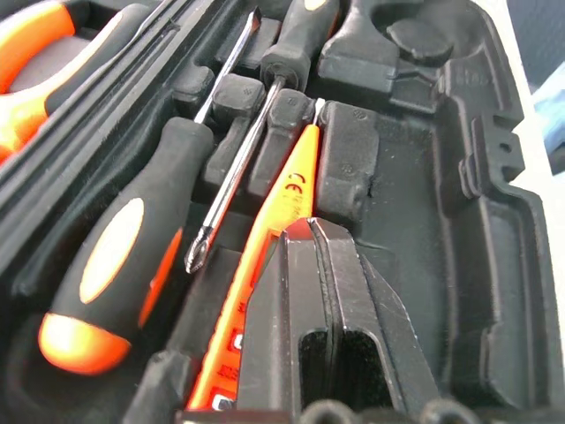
- Could you tell me how far apart the spot at pixel x=252, y=39 and the spot at pixel x=116, y=112 really are (centimetres)? Leave out the unit.
= 9
- How far into the scene is the spot at pixel x=116, y=112, counting from the camera (centimetres)? Leave out the unit.
= 11
- What's the depth to the spot at pixel x=252, y=39 (centimetres)? Leave out the unit.
= 17
